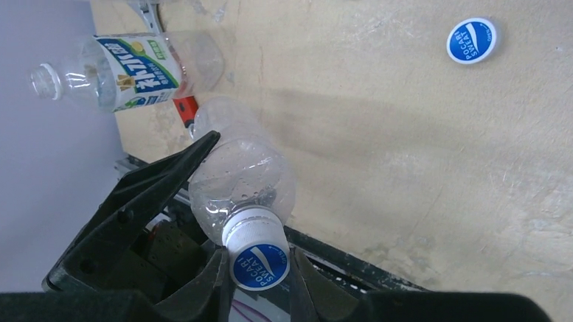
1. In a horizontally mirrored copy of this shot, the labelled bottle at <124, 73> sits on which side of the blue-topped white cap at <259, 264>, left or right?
right
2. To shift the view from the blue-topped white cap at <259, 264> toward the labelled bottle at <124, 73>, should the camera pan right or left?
left
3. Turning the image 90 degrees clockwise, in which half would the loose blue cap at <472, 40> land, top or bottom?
bottom
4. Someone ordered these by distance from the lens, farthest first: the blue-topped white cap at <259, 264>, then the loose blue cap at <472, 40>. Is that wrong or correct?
wrong
